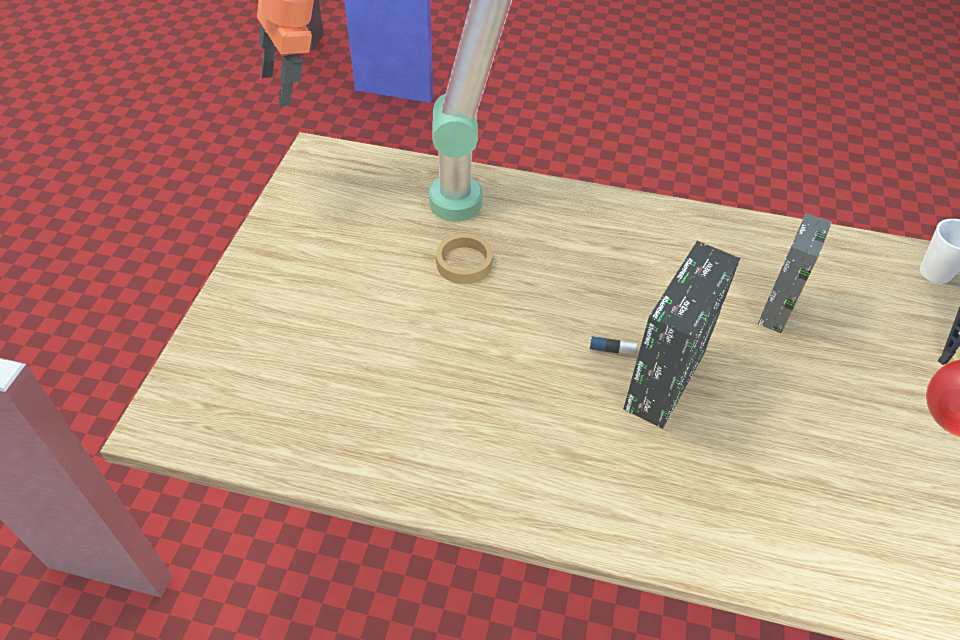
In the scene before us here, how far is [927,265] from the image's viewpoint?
135.3cm

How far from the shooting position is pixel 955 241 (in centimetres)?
135.1

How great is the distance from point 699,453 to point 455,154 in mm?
604

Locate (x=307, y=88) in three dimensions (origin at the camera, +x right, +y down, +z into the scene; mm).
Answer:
(-690, -926, 3252)

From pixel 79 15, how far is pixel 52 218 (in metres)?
1.32

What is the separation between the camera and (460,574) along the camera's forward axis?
1.99 m

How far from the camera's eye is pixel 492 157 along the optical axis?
3.00 m

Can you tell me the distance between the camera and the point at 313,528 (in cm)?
205.5

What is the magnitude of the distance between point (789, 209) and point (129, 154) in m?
2.38

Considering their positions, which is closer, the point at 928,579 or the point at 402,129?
the point at 928,579

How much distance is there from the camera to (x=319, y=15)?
11.188 feet

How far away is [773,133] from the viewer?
3118mm

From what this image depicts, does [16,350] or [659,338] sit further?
[16,350]

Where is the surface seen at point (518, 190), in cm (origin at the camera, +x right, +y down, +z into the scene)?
(7.1, -23.8, 149.1)

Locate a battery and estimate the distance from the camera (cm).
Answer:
(613, 346), 124.0 cm

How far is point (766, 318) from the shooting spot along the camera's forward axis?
127.9 centimetres

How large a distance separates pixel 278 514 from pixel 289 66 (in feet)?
4.15

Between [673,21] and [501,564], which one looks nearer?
[501,564]
